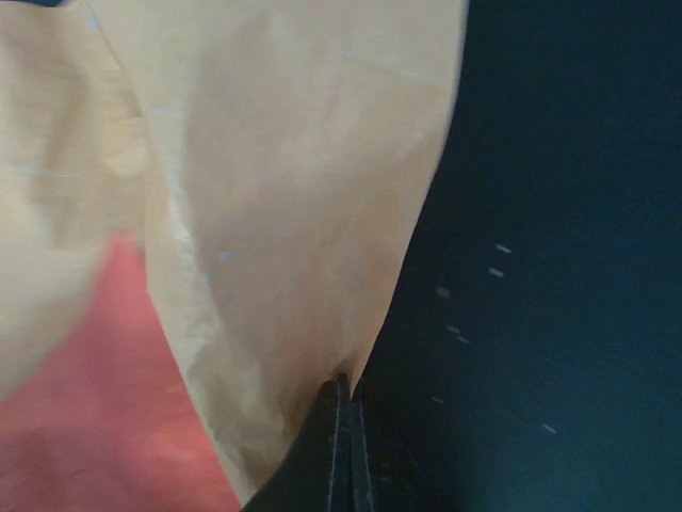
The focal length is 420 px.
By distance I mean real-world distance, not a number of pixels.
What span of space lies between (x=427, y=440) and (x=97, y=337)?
0.221 m

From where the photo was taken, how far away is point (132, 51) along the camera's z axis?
0.954ft

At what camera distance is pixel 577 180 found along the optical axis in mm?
224

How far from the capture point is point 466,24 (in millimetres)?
251

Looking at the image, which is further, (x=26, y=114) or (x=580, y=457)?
(x=26, y=114)

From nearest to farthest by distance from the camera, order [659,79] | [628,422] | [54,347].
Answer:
[628,422] → [659,79] → [54,347]

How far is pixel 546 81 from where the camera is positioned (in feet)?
0.775

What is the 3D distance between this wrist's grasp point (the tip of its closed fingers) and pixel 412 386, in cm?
14.4

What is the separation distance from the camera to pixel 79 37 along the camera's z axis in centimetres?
30.8

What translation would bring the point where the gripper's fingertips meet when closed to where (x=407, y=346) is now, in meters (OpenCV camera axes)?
(0.037, 0.016, 0.137)

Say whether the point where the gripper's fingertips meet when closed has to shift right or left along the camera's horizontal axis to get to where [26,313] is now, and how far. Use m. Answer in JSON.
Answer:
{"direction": "left", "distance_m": 0.214}

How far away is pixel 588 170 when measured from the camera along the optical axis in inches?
8.80

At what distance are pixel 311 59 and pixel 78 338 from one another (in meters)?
0.240

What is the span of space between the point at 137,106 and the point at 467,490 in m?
0.318

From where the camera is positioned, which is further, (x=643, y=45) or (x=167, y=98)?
(x=167, y=98)

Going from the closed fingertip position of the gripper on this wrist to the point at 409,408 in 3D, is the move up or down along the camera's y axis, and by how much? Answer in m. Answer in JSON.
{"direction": "down", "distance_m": 0.049}

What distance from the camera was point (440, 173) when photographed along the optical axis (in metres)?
0.243

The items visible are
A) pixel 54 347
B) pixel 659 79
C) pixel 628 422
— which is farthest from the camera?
pixel 54 347

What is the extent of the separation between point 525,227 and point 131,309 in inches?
9.91

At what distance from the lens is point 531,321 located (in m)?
0.220

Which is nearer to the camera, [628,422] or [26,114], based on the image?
[628,422]

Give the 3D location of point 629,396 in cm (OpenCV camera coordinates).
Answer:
(14.4, 6.9, 20.4)

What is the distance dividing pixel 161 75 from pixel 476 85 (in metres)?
0.209

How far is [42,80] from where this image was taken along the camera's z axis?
0.294 metres

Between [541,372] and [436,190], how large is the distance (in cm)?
11.3

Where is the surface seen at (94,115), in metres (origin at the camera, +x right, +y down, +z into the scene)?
(-0.175, -0.102, 0.298)

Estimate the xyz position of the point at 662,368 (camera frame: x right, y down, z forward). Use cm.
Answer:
(16.0, 5.4, 20.2)
